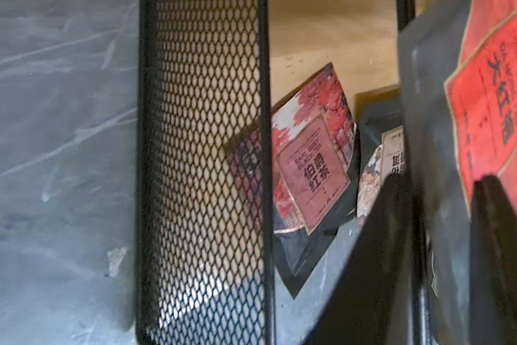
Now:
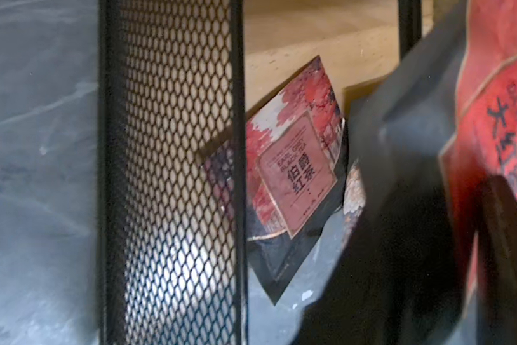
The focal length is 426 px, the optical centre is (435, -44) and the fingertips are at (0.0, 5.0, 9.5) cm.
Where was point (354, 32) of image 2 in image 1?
[362, 41]
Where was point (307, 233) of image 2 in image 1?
[323, 232]
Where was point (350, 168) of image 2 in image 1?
[363, 172]
